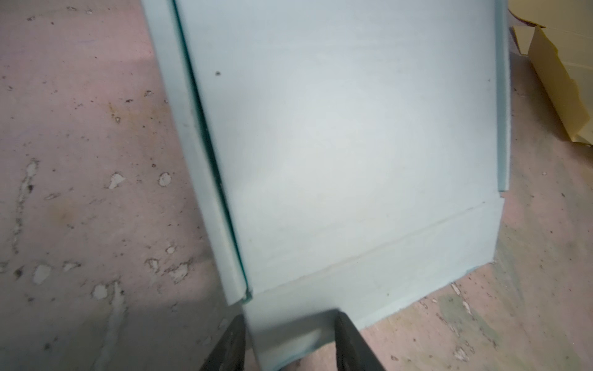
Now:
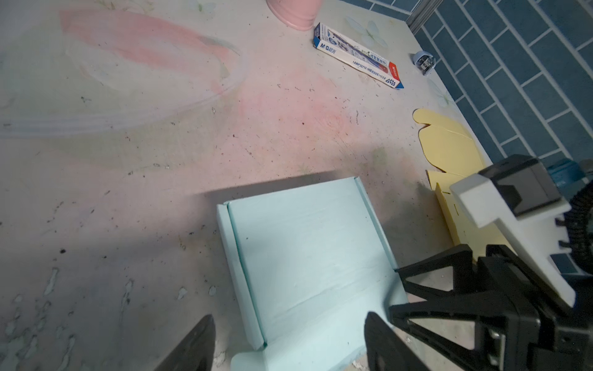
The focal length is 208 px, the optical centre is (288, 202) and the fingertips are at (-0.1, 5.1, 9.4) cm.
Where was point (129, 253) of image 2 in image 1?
[30, 124]
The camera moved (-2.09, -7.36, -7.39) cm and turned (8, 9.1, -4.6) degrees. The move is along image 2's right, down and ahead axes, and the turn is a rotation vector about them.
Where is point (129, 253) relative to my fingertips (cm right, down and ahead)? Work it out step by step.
Same point in image 1: (30, 124)
Lens distortion: small
Corrected for the turn = (30, 124) rotated by (-8, -9.1, 4.6) degrees = (-47, 116)
Shift in x = -47 - 129 = -176 px
Pixels from centre = -47 - 288 = -335 px
Depth = (focal length * move right - pixels from centre * move ahead) / shift = (208 * (-2.09) - (-335) * (-7.39)) / (-176) = (-434.72 - 2475.65) / (-176) = -2910.37 / (-176) = 16.5 cm
Right of the camera ≈ -12.6 cm
Down from the camera ≈ 3.8 cm
Offset = (right, down, depth) - fingertips = (-12.6, 3.8, 16.5) - (-0.1, 5.1, 9.4) = (-12.5, -1.3, 7.1) cm
Would the fingertips close on that exact spot? no
